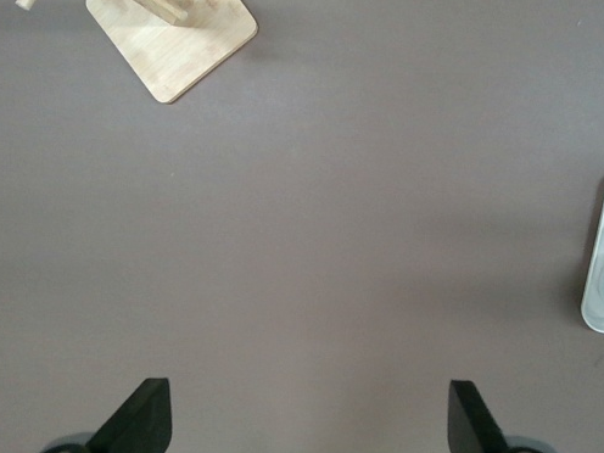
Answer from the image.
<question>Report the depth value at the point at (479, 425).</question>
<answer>approx. 11.7 centimetres</answer>
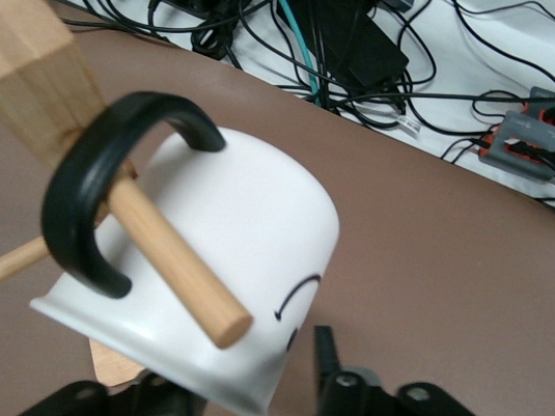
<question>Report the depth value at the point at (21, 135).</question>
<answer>approx. 10.8 centimetres</answer>
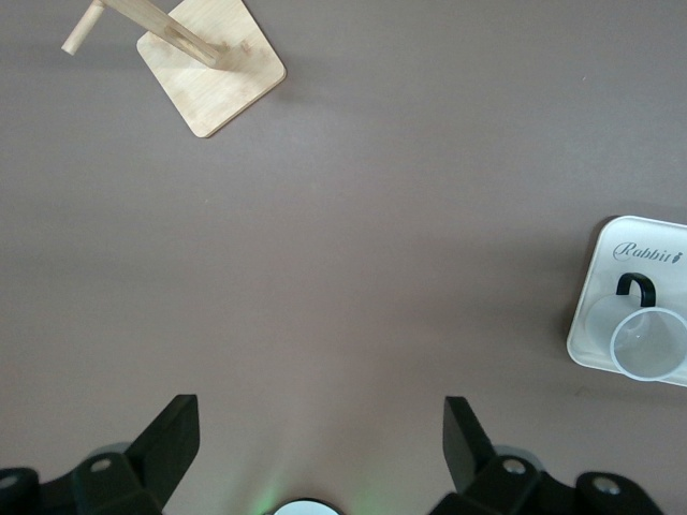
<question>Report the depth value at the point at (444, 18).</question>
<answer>approx. 54.3 centimetres</answer>
